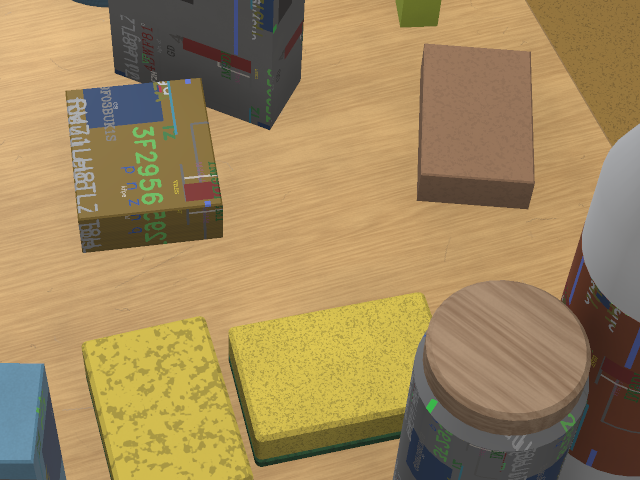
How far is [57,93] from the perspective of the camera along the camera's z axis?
0.811 m

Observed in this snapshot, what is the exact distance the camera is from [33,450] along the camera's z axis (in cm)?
48.0

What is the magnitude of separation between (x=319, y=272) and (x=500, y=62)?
0.159 m

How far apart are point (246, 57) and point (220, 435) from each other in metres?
0.207

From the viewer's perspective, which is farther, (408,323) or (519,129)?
(519,129)

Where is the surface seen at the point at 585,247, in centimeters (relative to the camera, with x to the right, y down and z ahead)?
(10.1, 0.3, 57.2)

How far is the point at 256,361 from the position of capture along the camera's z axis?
0.685 metres

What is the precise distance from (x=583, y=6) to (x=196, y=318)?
1180 millimetres

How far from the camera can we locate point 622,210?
0.535 meters

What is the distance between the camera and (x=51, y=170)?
77.9cm

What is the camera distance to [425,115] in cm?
78.3

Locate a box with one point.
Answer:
[475, 127]

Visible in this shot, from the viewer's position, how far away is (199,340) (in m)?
0.686

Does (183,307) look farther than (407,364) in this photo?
Yes

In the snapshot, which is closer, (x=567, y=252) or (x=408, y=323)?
(x=408, y=323)

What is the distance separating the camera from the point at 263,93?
0.780 m

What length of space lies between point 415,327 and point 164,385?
0.393ft

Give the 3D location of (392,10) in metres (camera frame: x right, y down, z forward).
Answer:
(0.041, -0.131, 0.860)
